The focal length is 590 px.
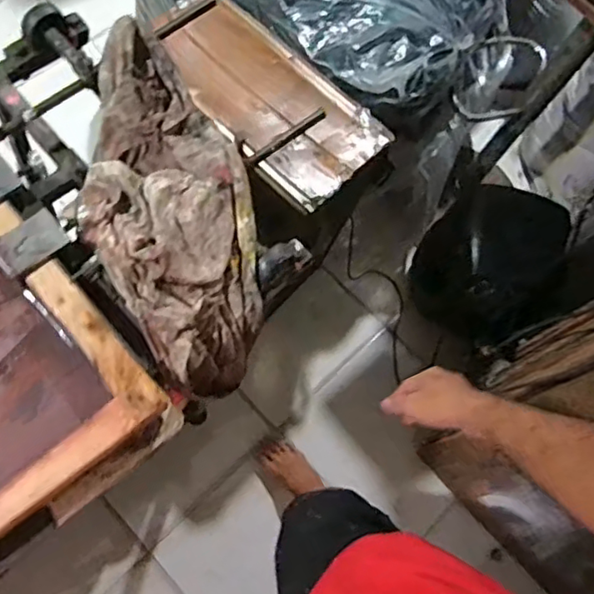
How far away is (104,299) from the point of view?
65.8 cm

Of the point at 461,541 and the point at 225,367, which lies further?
the point at 461,541

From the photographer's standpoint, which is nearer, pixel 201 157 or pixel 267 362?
pixel 201 157

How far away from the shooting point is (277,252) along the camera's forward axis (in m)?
0.735

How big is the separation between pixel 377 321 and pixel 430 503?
0.456 metres

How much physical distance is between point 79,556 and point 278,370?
2.045 feet

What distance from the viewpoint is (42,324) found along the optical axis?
66.0cm

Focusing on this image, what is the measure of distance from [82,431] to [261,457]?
815mm

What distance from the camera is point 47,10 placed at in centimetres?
79.1

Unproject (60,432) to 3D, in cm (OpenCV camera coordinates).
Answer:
(-26.8, 15.4, 63.9)

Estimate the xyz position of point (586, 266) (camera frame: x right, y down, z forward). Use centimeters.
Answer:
(58.8, -6.1, 132.4)

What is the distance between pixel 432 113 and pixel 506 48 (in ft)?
1.025

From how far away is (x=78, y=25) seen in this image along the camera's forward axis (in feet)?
2.750

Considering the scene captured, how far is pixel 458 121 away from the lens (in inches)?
55.55

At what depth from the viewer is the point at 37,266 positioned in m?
0.644

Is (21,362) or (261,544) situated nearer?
(21,362)

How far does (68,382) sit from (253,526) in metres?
0.808

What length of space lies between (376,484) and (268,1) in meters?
1.093

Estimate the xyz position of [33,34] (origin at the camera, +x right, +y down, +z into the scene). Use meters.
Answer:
(-0.366, -0.364, 0.797)

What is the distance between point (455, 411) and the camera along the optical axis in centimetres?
62.7

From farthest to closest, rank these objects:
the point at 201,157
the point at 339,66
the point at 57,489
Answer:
the point at 339,66, the point at 201,157, the point at 57,489

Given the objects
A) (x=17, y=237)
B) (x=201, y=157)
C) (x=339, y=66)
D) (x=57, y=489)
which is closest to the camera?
(x=57, y=489)

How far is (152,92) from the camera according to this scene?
2.440 feet
